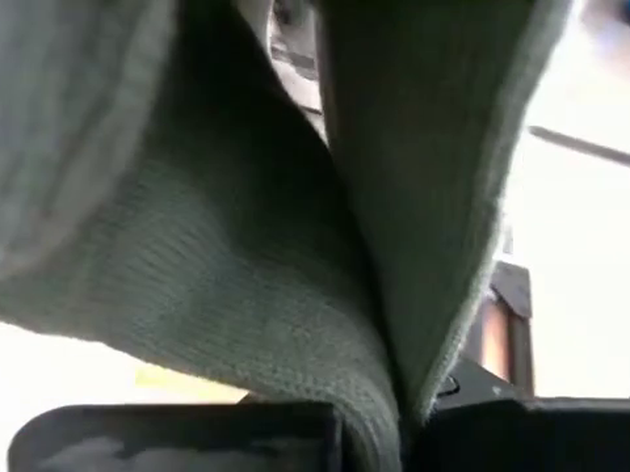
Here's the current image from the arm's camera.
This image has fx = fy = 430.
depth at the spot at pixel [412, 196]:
0.072 m
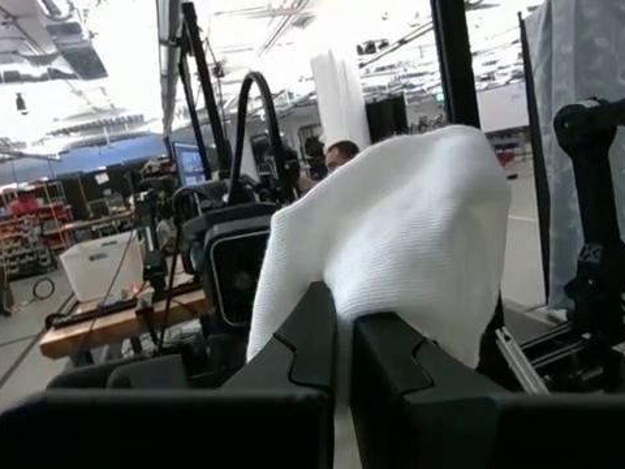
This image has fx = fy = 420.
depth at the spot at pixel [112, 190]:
5.120 m
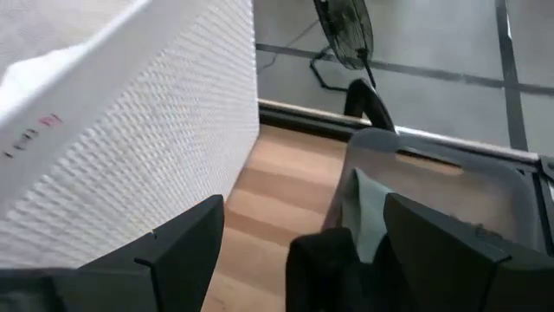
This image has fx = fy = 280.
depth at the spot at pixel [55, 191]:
0.118 m
